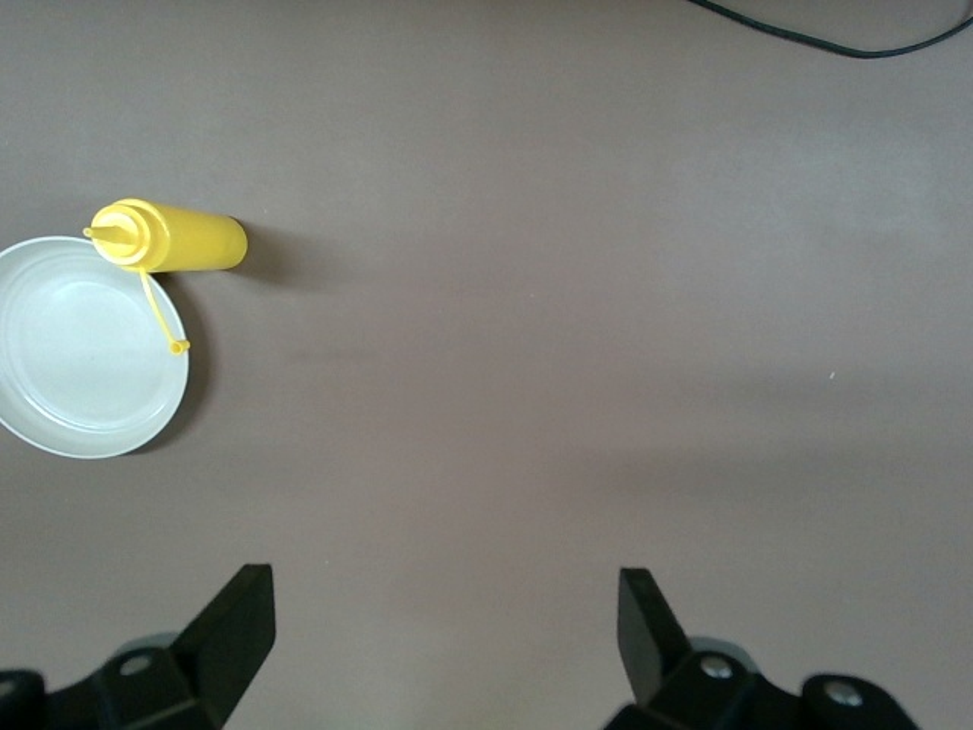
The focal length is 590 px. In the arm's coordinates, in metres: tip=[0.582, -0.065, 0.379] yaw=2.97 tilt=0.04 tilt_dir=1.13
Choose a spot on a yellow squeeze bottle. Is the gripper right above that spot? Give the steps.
Yellow squeeze bottle: pixel (146, 236)
Where the gripper would land: (479, 367)
Gap right in the picture ≈ -0.208 m
Gap up in the picture ≈ 0.112 m
Picture right, in the arm's axes = (cos(yaw), sin(yaw)) = (cos(2.97), sin(2.97)) = (-0.985, 0.171)
Picture up, in the arm's axes = (-sin(yaw), cos(yaw)) = (-0.171, -0.985)
Move = gap right × picture right + gap up × picture up = -0.208 × (-0.985, 0.171) + 0.112 × (-0.171, -0.985) = (0.186, -0.146) m
New position = tip + move = (0.582, -0.065) + (0.186, -0.146) = (0.768, -0.211) m
Length of the move = √(0.186² + (-0.146)²) = 0.236 m
Lined up (within 0.02 m)? 0.236 ≥ 0.02, so no
